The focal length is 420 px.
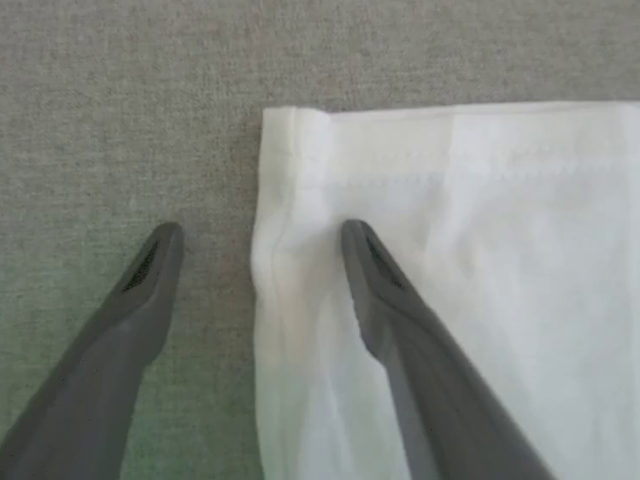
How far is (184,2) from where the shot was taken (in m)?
0.11

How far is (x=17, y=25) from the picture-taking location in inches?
4.07

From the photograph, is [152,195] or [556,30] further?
[556,30]

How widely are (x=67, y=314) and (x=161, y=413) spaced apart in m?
0.04

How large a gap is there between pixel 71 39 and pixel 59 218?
5.2 cm

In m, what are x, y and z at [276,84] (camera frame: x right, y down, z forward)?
(-0.012, -0.045, 0.119)

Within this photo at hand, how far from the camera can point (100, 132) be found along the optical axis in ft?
0.36

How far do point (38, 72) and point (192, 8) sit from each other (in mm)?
49

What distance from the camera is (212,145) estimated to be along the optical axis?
4.52 inches

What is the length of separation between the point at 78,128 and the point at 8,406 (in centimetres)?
7.8

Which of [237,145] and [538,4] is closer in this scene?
[237,145]

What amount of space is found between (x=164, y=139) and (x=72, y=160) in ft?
0.09

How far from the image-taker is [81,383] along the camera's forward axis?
0.210ft

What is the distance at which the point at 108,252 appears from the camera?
0.11 metres

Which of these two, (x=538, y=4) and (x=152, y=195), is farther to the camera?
(x=538, y=4)

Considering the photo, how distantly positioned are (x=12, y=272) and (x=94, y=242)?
0.02 meters

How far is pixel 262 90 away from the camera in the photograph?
118mm

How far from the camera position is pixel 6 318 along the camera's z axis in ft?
0.34

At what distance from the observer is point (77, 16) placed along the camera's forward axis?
107 millimetres

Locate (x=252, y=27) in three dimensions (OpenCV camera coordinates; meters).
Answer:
(-0.019, -0.063, 0.118)

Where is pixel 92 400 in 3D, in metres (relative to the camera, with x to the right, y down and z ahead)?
(-0.036, 0.026, 0.064)
